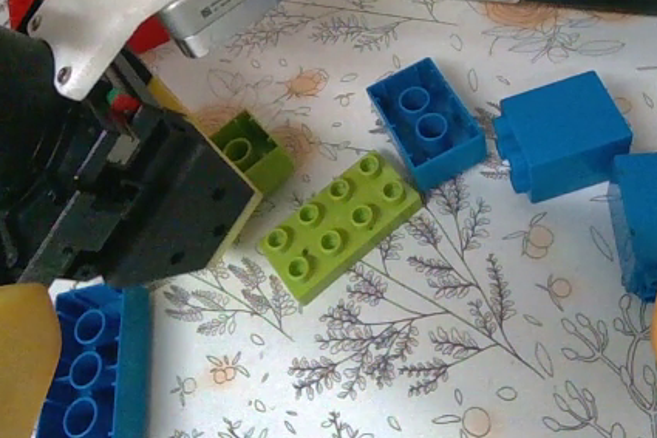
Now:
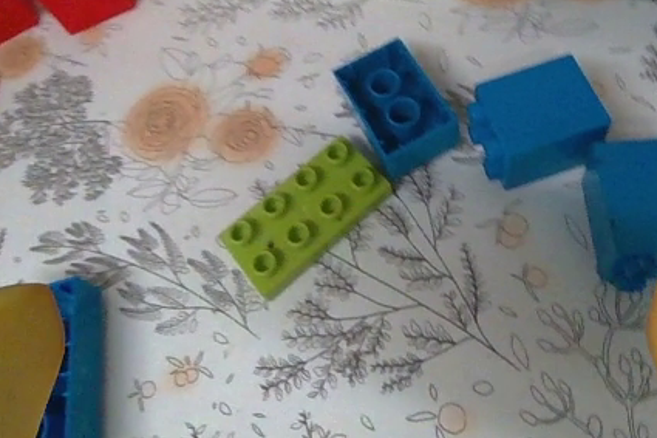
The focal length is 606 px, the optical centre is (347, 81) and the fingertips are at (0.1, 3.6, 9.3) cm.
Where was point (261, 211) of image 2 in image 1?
[297, 220]
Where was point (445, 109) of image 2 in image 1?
[473, 124]
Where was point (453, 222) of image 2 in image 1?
[480, 233]
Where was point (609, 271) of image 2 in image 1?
[633, 282]
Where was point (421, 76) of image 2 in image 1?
[450, 93]
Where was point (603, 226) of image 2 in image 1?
[626, 237]
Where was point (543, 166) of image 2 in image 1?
[568, 180]
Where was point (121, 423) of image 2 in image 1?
[164, 416]
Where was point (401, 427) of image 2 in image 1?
[426, 429]
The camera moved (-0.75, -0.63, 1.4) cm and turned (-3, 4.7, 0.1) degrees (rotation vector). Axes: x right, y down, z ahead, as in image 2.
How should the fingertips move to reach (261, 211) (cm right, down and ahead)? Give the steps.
Match in image 1: (297, 220)
Lens distortion: small
Without the rotation = (297, 220) rotated by (3, -4.7, -0.1) degrees = (248, 188)
Disparity in y = 188 - 211 = -23 px
Pixels from centre = 188 - 81 = 107 px
Depth = (focal length * move down - pixels from centre * move ahead) / disparity = (606 * (-0.63) - 107 * 1.4) / (-23) = (-381.78 - 149.8) / (-23) = -531.58 / (-23) = 23.1 cm
Right of the camera = (x - centre x) * depth / focal length = (261 - 347) * 23.1 / 606 = -3.3 cm
Down from the camera = (y - centre y) * depth / focal length = (211 - 81) * 23.1 / 606 = 5.0 cm
From the fingertips = (right, down, depth) - fingertips = (-3.3, 5.0, 23.1) - (0.1, 3.6, 9.3) = (-3.4, 1.4, 13.8) cm
Between the fingers? no
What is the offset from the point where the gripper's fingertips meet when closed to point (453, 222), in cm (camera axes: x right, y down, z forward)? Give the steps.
Match in image 1: (480, 233)
Lens distortion: small
Without the rotation = (480, 233) rotated by (3, -4.7, -0.1) degrees = (428, 198)
Disparity in x = 428 - 453 = -25 px
Pixels from centre = 428 - 347 = 81 px
Depth = (focal length * move right - pixels from centre * move ahead) / disparity = (606 * (-0.75) - 81 * 1.4) / (-25) = (-454.5 - 113.4) / (-25) = -567.9 / (-25) = 22.7 cm
Right of the camera = (x - centre x) * depth / focal length = (453 - 347) * 22.7 / 606 = 4.0 cm
Down from the camera = (y - centre y) * depth / focal length = (222 - 81) * 22.7 / 606 = 5.3 cm
From the fingertips = (right, down, depth) - fingertips = (4.0, 5.3, 22.7) - (0.1, 3.6, 9.3) = (3.9, 1.7, 13.4) cm
Between the fingers? no
